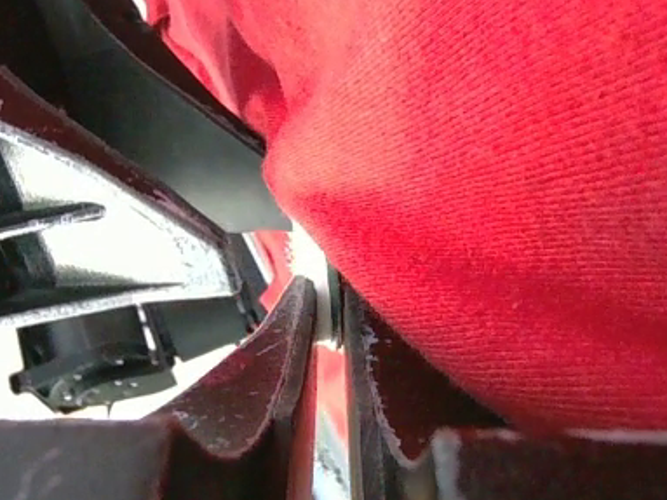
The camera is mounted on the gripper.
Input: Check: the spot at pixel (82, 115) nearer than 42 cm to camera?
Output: Yes.
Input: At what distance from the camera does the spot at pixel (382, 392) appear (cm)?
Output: 8.6 cm.
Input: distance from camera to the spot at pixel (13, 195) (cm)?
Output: 17.5 cm.
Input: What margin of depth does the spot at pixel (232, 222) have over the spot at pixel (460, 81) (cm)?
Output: 11.9 cm.
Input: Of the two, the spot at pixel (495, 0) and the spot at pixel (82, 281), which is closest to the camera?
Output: The spot at pixel (495, 0).
